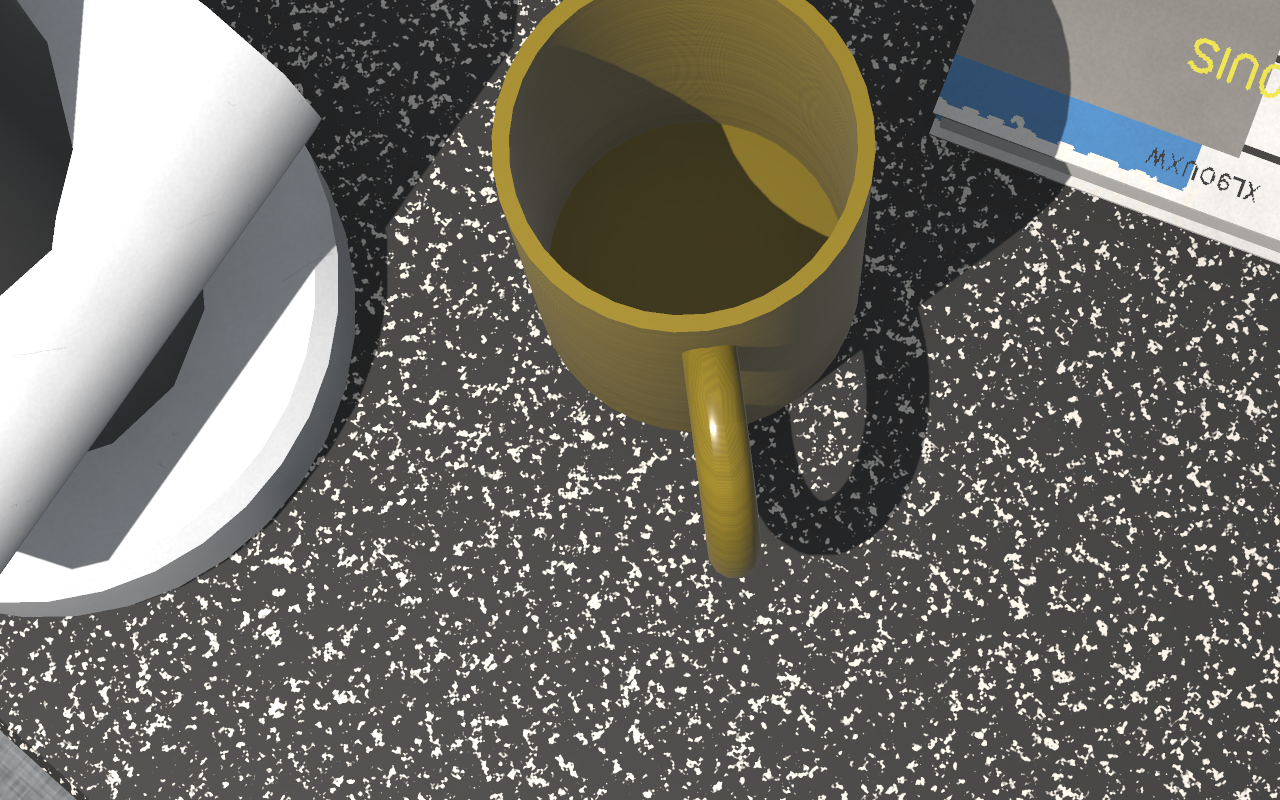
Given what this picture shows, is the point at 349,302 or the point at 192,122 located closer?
the point at 192,122

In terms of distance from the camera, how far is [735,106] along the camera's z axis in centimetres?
69.1

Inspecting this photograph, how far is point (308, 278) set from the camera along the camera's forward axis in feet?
2.213

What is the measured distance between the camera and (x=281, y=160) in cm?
60.3

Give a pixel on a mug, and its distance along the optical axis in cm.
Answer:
(690, 216), 70.5 cm

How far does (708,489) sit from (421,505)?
0.353 feet

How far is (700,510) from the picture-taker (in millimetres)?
699

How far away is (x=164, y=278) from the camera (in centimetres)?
59.1

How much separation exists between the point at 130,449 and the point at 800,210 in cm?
14.3

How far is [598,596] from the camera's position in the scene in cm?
69.7

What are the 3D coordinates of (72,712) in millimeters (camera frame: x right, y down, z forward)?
(-114, 63, 698)

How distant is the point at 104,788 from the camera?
2.280 feet

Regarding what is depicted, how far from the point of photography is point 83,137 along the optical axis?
1.866 feet

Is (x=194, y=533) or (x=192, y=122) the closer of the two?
(x=192, y=122)

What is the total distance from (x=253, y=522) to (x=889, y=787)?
0.136m

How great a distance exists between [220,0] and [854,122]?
174 mm

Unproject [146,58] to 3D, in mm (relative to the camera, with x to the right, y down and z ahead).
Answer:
(-81, -56, 571)

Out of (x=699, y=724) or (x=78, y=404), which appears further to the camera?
(x=699, y=724)
